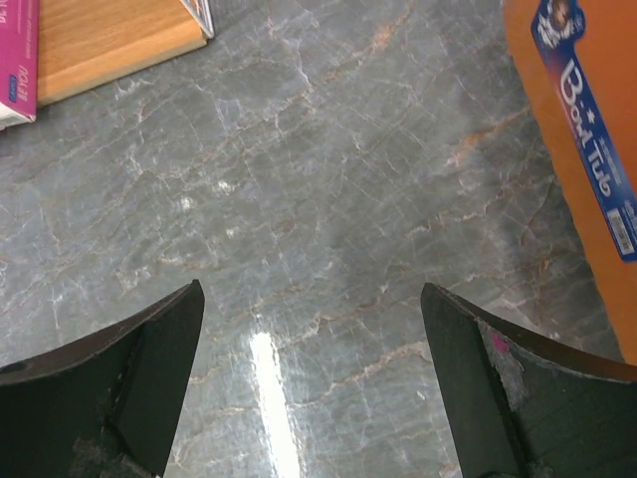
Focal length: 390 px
Work out how far pixel (248, 133) is from the camera's viewpoint.
A) 449 millimeters
B) 285 millimeters
C) 707 millimeters
Answer: B)
Please estimate how far pixel (249, 308) lies from pixel (303, 221).
A) 18 millimeters
B) 69 millimeters
C) 35 millimeters
D) 137 millimeters
Answer: B)
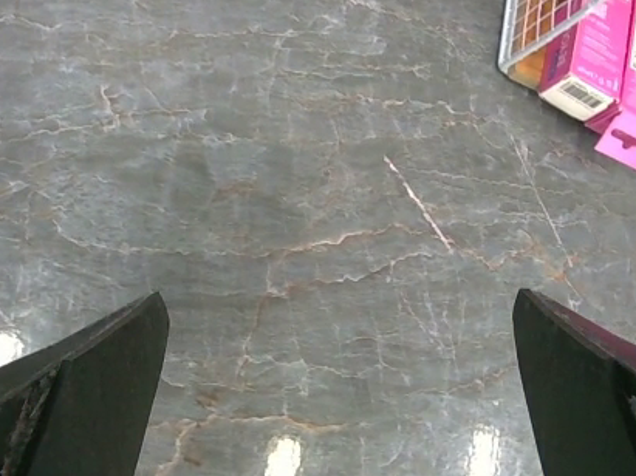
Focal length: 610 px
Work out how far pixel (461, 294) is from the camera's viewpoint.
A) 697 millimeters
B) 345 millimeters
C) 171 millimeters
Answer: B)
Please estimate how far pixel (335, 380) lies from pixel (461, 294).
A) 219 millimeters
B) 142 millimeters
C) 91 millimeters
Answer: C)
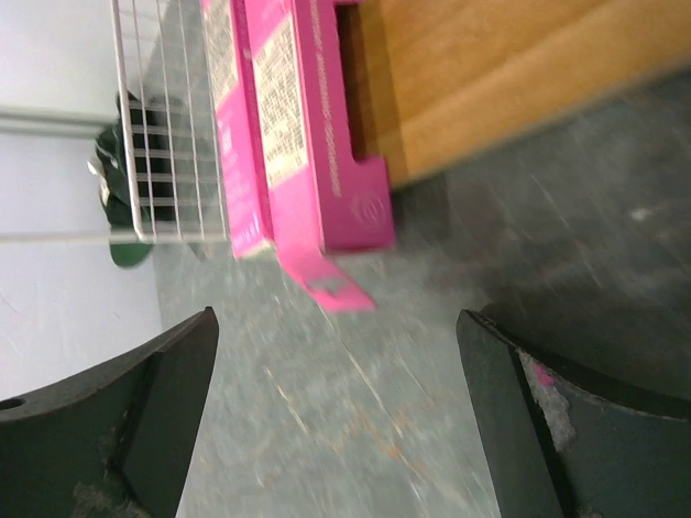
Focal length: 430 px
Work out how far pixel (600, 349) is from the camera's viewpoint.
A) 208 millimeters
B) 37 millimeters
C) 65 millimeters
D) 117 millimeters
Answer: D)
Please estimate how far pixel (600, 349) lies from pixel (311, 356).
A) 539 millimeters
B) 161 millimeters
C) 88 millimeters
D) 295 millimeters
Answer: B)
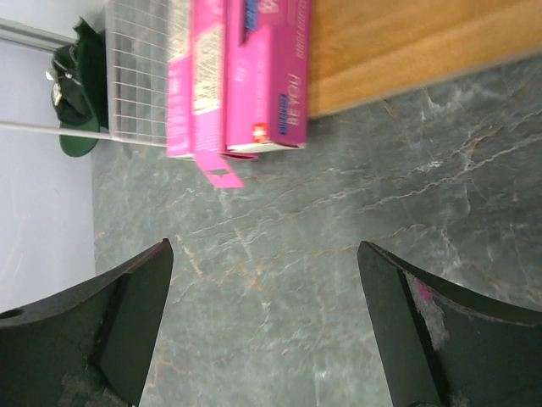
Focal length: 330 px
Work out how far pixel (61, 144) is from the camera's viewpoint.
A) 548 millimeters
B) 280 millimeters
C) 1074 millimeters
D) 143 millimeters
Answer: A)
Please estimate how far pixel (326, 119) lies from pixel (30, 239).
A) 641 millimeters
B) 353 millimeters
Answer: A)
